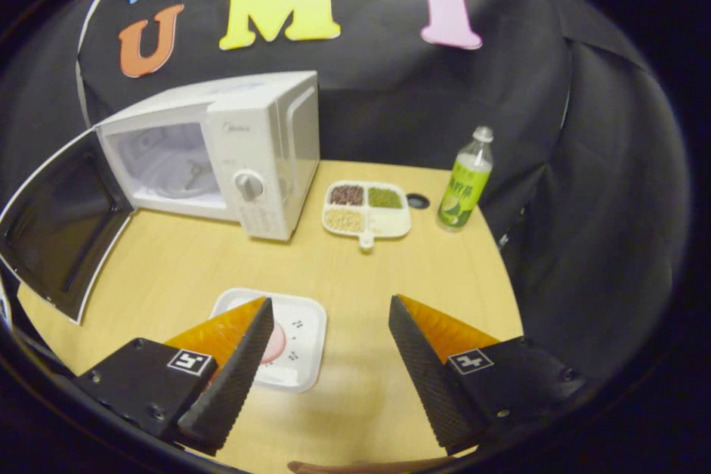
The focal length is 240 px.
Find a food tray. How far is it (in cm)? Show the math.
Location: (369, 221)
Edge pixels: (322, 212), (409, 218)
Size in the image = sqrt((409 - 322)^2 + (218 - 212)^2) = 87 px
Real size: about 16.4 cm
Distance from the camera = focal length * real size / size in the image = 240 * 16.4 / 87 = 45.2 cm
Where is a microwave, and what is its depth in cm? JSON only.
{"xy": [208, 151], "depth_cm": 30.4}
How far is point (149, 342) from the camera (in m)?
0.066
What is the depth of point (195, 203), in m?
0.414
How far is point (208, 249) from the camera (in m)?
0.381
